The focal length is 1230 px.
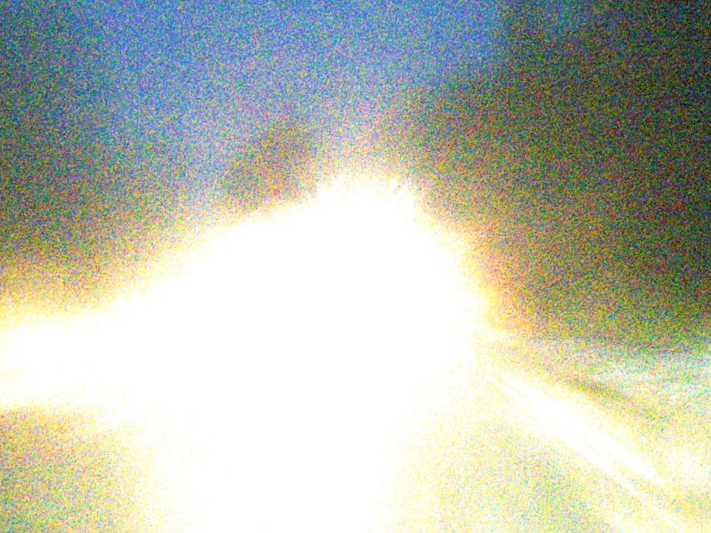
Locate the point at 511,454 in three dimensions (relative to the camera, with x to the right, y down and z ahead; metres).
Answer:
(1.41, 1.62, 10.99)

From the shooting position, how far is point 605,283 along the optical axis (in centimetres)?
3915

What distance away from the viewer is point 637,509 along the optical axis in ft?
26.5

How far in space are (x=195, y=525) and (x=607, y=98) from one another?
100 feet

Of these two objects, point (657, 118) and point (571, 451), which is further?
point (657, 118)

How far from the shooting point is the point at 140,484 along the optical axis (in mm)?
9008

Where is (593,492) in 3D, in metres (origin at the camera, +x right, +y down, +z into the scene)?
(1.74, 1.58, 8.85)

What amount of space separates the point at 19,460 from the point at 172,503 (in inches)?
110

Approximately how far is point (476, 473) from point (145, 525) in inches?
120

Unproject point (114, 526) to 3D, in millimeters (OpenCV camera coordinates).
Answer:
(-1461, 1513, 7503)

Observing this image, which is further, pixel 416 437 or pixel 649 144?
pixel 649 144

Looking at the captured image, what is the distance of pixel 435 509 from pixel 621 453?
3.41 m

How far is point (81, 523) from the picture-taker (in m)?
7.75

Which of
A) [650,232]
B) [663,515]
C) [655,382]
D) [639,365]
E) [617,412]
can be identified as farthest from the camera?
[650,232]

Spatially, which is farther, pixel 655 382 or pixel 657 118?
pixel 657 118

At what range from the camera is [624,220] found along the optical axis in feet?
118

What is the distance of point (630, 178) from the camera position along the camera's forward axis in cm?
3537

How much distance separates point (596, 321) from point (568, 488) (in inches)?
1314

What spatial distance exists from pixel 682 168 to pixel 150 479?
28440mm

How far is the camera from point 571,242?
43.3 metres

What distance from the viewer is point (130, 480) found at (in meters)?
9.22

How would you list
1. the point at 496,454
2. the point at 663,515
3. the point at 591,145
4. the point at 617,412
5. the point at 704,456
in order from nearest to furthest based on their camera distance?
the point at 663,515 → the point at 704,456 → the point at 496,454 → the point at 617,412 → the point at 591,145

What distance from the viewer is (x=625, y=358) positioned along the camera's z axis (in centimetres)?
2251
